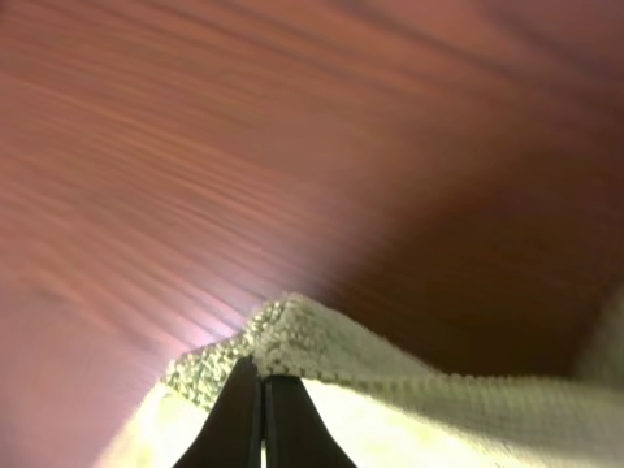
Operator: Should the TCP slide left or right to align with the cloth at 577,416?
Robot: Right.
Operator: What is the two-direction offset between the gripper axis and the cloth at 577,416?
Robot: Right 0.136 metres, down 0.074 metres.
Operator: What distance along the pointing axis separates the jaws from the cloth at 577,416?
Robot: Approx. 0.058 metres.
